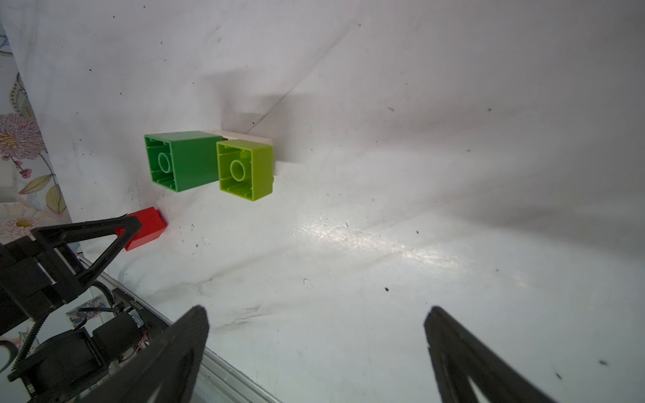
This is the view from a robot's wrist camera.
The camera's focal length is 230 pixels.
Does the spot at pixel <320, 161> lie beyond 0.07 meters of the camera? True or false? True.
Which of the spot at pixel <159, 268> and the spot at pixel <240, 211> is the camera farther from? The spot at pixel <159, 268>.
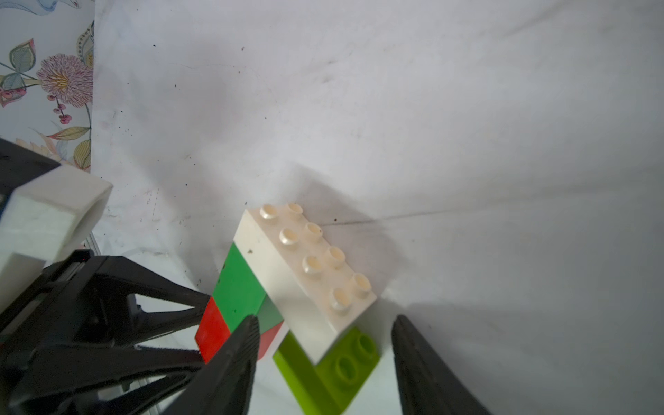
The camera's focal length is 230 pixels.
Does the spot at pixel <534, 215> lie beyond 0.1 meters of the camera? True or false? False.
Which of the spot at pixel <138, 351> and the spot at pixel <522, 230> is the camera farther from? The spot at pixel <138, 351>.
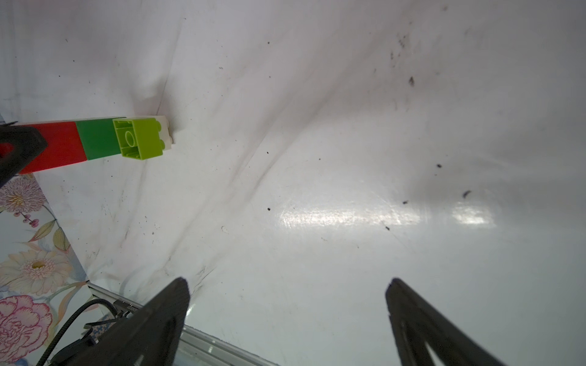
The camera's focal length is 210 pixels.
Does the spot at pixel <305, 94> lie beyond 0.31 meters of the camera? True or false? False.
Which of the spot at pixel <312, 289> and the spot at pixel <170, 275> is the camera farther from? The spot at pixel <170, 275>.
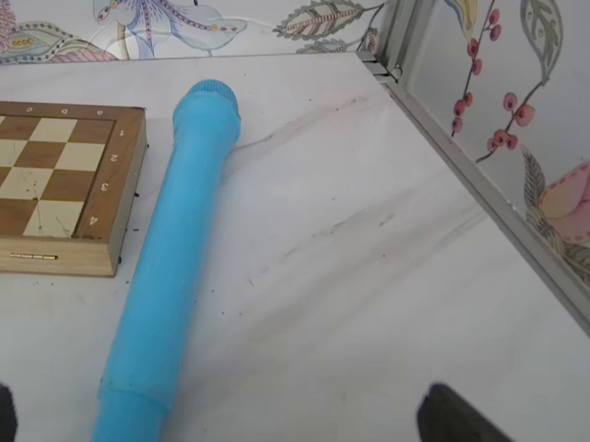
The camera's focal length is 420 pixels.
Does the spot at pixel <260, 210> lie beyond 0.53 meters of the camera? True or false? False.
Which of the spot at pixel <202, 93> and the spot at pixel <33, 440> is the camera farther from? The spot at pixel <202, 93>.
